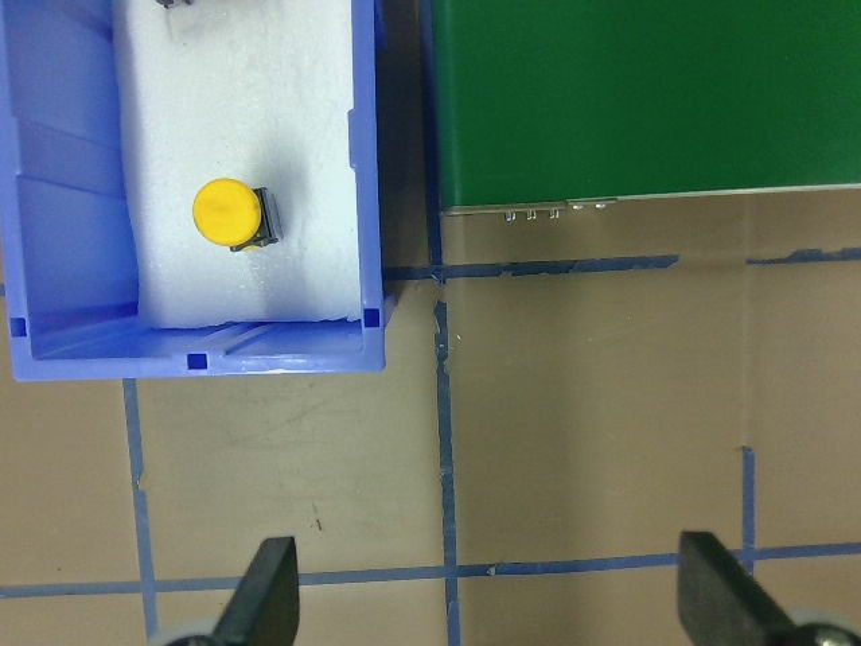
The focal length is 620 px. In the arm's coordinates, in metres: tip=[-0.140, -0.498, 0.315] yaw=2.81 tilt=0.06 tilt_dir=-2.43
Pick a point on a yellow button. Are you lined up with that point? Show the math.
Yellow button: at (225, 209)
Where the gripper would land: (440, 375)
Offset right in the picture ≈ -0.126 m
Offset up in the picture ≈ 0.115 m
Picture right, in the arm's axes = (cos(yaw), sin(yaw)) = (cos(2.81), sin(2.81)) = (-0.946, 0.326)
Picture up, in the arm's axes = (-sin(yaw), cos(yaw)) = (-0.326, -0.946)
Move = offset right * picture right + offset up * picture up = -0.126 * (-0.946, 0.326) + 0.115 * (-0.326, -0.946) = (0.082, -0.150) m
Target = tip + move = (-0.140, -0.498) + (0.082, -0.150) = (-0.058, -0.648) m
Distance to move = sqrt(0.082^2 + (-0.150)^2) = 0.171 m
Lined up (within 0.02 m)? 0.171 >= 0.02, so no
